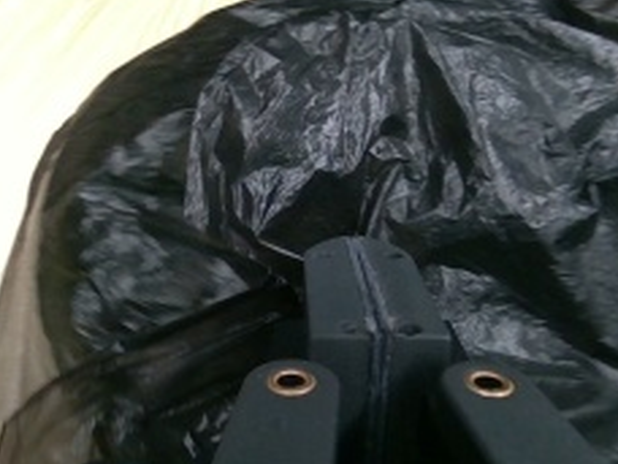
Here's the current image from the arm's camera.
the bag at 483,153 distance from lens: 15.4 centimetres
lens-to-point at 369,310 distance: 8.9 centimetres
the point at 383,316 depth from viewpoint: 8.7 centimetres
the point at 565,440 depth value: 6.1 centimetres
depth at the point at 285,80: 16.3 centimetres
